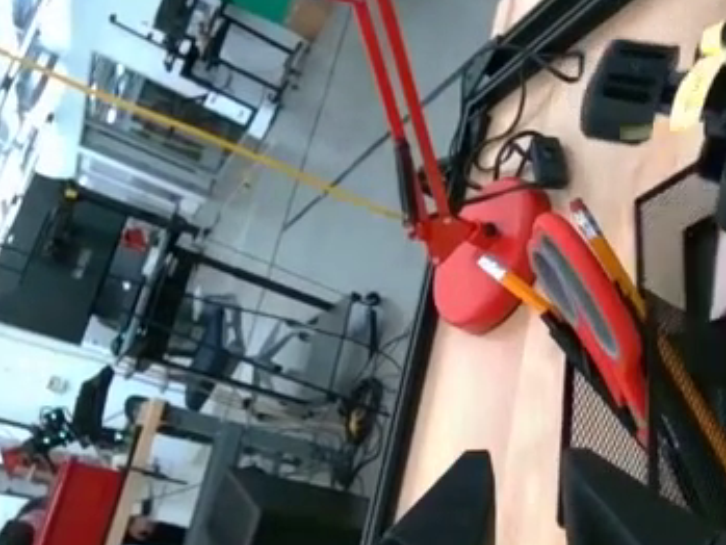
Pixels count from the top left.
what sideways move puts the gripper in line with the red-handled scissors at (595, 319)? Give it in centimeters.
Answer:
About 5 centimeters to the right.
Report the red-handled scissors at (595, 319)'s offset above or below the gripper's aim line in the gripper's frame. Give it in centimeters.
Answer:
Move the gripper 3 centimeters down.
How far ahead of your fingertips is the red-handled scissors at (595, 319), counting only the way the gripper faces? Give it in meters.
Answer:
Estimated 0.18 meters.
